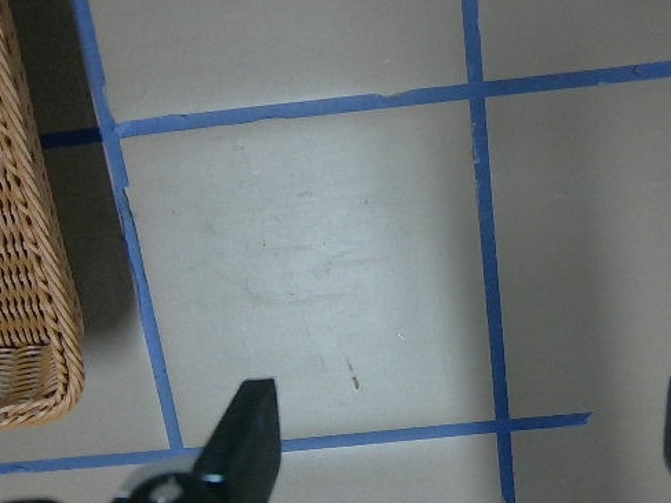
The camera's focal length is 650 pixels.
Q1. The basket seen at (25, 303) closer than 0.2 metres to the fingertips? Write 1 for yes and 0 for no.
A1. 0

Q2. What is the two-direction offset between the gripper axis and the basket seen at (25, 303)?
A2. left 0.280 metres, down 0.060 metres

